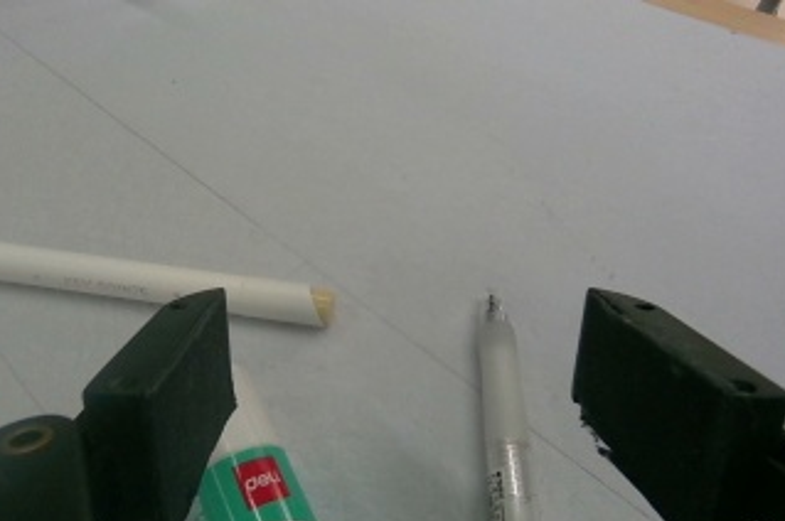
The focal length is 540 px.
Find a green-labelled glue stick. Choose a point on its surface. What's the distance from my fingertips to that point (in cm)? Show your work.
Where the fingertips would meet: at (397, 335), depth: about 11.2 cm
Green-labelled glue stick: at (274, 517), depth: about 11.1 cm
Forward = object depth - fingertip depth = 11.1 - 11.2 = -0.1 cm
Right of the fingertips: about -2.6 cm
Down from the fingertips: about 3.8 cm
Straight-line distance = sqrt(forward^2 + right^2 + down^2) = sqrt((-0.1)^2 + (-2.6)^2 + 3.8^2) = 4.6 cm
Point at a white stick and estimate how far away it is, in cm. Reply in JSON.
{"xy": [111, 278], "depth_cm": 16.9}
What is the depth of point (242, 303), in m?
0.17
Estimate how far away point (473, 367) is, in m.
0.17
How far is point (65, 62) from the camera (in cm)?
27.0
